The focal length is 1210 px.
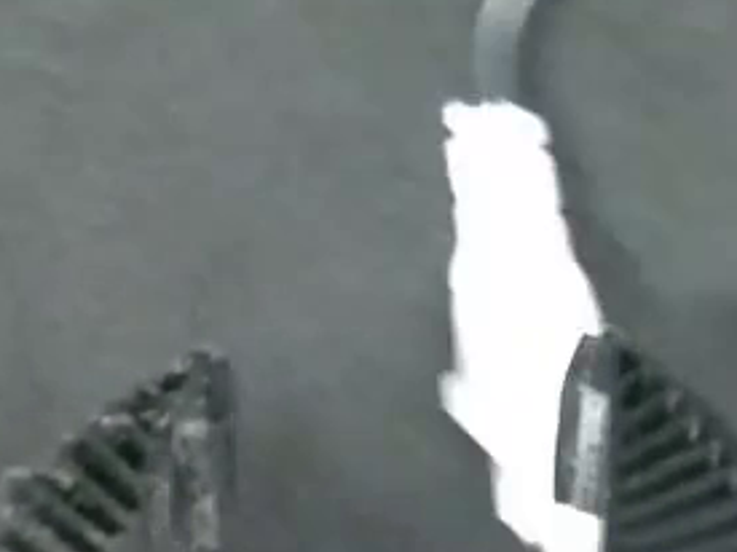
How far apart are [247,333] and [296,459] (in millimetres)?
20

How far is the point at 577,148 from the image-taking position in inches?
5.45

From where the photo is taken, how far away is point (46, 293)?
153 millimetres

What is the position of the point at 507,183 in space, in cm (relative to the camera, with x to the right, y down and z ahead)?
(1.6, -1.1, 14.1)

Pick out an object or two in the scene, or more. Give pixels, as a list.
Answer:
- white plug (505, 271)

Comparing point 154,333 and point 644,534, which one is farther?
point 154,333

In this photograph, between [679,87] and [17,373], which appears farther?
[17,373]

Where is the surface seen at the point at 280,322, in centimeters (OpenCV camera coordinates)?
(-1.1, 0.6, 15.3)

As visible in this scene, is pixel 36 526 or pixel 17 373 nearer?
pixel 36 526

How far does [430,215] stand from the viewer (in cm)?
14.4

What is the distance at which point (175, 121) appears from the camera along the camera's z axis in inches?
5.52

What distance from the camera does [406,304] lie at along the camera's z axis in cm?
15.0

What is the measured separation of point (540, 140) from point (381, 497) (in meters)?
0.056

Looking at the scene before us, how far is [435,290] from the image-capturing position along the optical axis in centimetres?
14.9

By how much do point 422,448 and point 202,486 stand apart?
0.048 metres

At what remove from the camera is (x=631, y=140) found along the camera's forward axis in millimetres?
137

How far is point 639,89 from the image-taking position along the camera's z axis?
0.134 metres

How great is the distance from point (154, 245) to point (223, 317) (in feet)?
0.042
